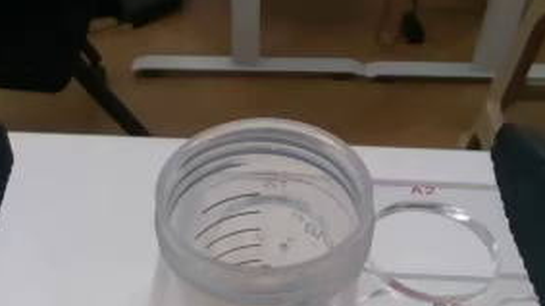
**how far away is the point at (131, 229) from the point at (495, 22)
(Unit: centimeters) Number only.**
141.8

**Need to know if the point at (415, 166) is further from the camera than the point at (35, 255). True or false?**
True

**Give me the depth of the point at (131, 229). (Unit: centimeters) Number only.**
24.2

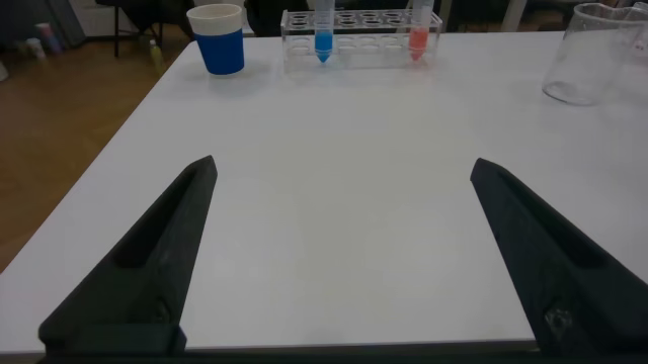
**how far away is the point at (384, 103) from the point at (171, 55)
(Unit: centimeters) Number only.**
253.4

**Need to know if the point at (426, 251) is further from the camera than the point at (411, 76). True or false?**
False

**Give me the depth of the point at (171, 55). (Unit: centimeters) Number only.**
249.2

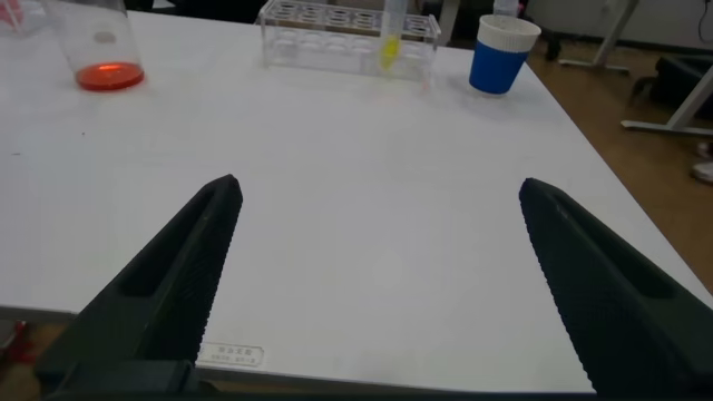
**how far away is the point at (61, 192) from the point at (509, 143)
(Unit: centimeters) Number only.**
45.4

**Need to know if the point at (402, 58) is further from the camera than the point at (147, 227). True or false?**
True

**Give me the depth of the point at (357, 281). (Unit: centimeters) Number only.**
26.8

